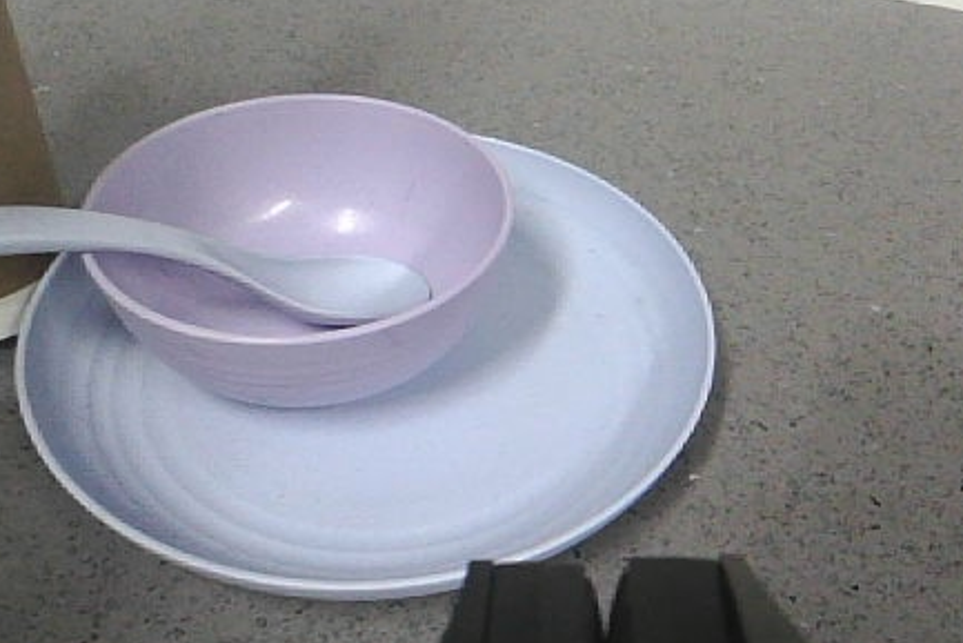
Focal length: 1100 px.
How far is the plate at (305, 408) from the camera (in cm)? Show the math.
Actual size ~ 20.5 cm
Edge pixels: (55, 476), (706, 300)
Size in pixels = sqrt((706 - 55)**2 + (476 - 300)**2) = 674 px
Distance = focal length * actual size / size in pixels = 1100 * 20.5 / 674 = 33.5 cm
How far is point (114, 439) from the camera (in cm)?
33.1
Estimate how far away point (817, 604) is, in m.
0.326
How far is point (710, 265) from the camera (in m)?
0.439
